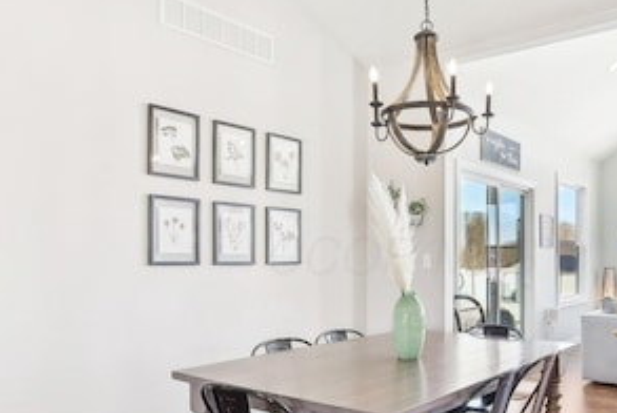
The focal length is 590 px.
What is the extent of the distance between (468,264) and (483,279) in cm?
45

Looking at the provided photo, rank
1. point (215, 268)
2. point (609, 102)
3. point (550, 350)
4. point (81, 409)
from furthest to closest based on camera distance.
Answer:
point (609, 102)
point (215, 268)
point (81, 409)
point (550, 350)

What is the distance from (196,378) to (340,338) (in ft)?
5.01

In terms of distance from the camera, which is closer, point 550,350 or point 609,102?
point 550,350

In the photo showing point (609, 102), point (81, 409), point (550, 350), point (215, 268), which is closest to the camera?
point (550, 350)

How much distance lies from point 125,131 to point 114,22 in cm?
58

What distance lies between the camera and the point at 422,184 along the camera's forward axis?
200 inches

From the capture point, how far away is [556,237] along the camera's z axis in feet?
24.2

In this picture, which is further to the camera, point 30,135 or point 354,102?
point 354,102

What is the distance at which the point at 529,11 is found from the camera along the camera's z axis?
13.2 ft

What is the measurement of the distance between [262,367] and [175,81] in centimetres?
193

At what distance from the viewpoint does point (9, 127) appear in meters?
3.05

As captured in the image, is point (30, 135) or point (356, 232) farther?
point (356, 232)

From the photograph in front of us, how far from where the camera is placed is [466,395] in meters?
2.13

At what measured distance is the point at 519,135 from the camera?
21.2 feet

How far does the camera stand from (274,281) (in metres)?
4.28

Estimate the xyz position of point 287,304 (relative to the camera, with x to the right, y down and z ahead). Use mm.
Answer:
(-123, 726, 4350)

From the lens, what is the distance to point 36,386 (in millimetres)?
3058

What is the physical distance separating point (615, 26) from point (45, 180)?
356cm

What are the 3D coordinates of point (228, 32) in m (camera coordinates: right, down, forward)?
(-0.47, -1.10, 4.06)

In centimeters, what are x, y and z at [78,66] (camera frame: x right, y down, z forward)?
(-113, -69, 333)

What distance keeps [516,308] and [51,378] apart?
5.09m

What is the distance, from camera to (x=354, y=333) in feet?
12.6
